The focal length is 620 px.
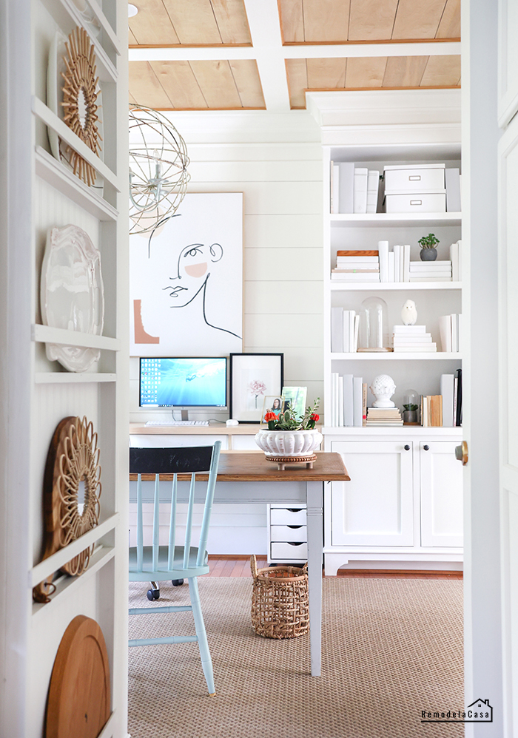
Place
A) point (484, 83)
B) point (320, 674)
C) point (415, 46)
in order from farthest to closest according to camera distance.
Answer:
point (415, 46)
point (320, 674)
point (484, 83)

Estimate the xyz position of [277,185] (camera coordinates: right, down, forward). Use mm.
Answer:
(120, -1216, 4145)

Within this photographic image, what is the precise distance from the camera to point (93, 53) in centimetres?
135

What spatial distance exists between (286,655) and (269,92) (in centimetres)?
307

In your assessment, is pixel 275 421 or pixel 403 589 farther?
pixel 403 589

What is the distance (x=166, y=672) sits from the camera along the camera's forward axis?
2.38 metres

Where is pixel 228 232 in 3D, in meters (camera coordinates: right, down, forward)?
(-0.20, -0.90, 4.11)

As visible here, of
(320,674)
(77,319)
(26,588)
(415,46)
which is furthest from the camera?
(415,46)

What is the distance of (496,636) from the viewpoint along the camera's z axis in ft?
5.28

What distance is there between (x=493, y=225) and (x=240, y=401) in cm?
255

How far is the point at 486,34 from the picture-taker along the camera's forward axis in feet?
5.38

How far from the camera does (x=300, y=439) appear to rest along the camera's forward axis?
8.39ft

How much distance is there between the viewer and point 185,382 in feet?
13.3

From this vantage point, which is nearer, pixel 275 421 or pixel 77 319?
pixel 77 319

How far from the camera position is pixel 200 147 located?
415 centimetres

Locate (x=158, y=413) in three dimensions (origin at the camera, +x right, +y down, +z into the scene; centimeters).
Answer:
(-66, 30, 412)

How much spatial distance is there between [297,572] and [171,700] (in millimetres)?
842

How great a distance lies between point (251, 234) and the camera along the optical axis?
416 cm

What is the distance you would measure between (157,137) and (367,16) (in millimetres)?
1775

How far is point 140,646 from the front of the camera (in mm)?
2633

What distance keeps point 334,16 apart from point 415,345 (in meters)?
1.82

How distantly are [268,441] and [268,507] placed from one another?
3.54 ft

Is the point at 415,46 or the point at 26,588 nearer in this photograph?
the point at 26,588
